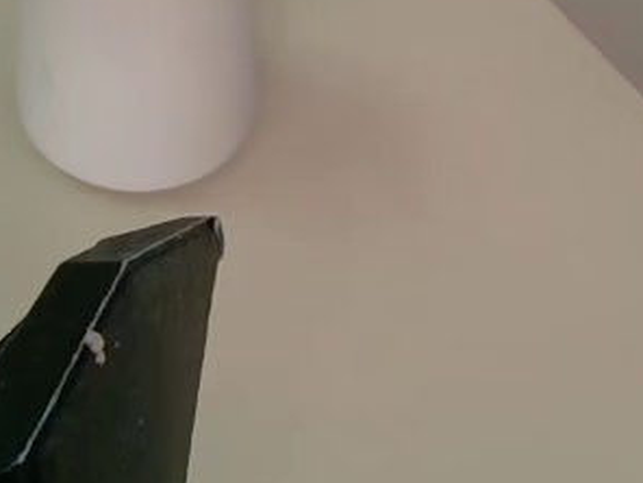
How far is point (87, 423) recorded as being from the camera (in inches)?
2.73

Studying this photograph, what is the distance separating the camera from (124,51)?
9.93 inches

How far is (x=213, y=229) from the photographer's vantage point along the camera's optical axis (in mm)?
106

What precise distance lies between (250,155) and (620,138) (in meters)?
0.18

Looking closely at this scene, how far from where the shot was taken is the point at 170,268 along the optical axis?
0.09 m

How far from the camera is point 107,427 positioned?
0.07m

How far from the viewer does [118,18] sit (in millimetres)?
244

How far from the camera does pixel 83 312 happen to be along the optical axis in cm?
7.3

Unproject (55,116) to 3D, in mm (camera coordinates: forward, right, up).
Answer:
(283, -85, 41)

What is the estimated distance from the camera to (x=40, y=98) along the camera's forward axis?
0.934 feet

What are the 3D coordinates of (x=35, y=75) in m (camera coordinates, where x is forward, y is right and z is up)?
(0.281, -0.091, 0.054)

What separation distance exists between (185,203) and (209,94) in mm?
54

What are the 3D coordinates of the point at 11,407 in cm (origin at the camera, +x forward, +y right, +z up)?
(6.6, -2.2, -1.2)

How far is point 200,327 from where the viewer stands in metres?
0.10
